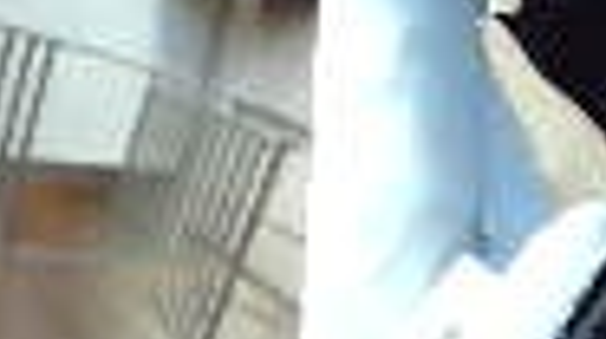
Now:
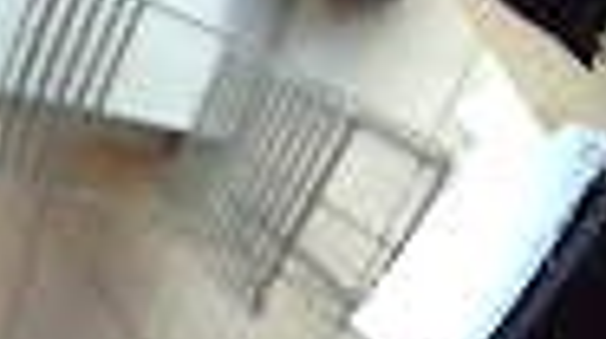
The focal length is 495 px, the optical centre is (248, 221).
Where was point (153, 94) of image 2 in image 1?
[80, 134]
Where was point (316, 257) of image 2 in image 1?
[264, 277]
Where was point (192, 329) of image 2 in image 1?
out of view
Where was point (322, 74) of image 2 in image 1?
[257, 92]
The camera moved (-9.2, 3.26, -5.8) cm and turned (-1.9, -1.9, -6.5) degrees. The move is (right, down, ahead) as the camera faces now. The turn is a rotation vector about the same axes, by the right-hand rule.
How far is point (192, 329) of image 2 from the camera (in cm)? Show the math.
In image 1: out of view, so can't triangulate
Estimated depth ≈ 175.5 cm
